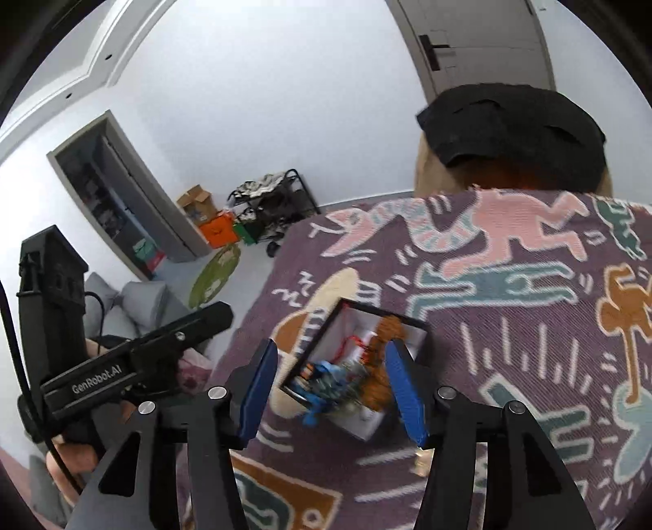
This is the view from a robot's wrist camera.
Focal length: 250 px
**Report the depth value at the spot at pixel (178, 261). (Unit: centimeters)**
I'd estimate 285.8 centimeters.

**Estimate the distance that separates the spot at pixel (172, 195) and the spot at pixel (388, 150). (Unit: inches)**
The distance is about 86.5 inches.

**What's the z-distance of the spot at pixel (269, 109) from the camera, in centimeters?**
Approximately 139.6 centimeters.

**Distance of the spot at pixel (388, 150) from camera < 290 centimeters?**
Yes.

